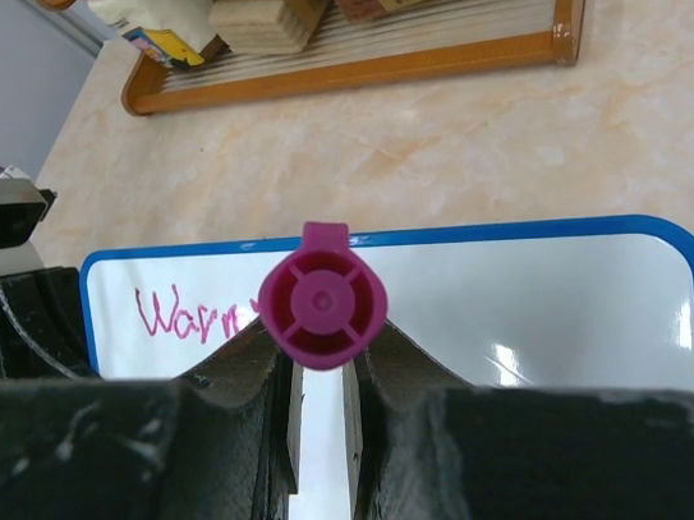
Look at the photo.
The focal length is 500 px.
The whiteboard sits sixteen centimetres from the camera.
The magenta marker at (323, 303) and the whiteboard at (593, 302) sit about twelve centimetres from each other.
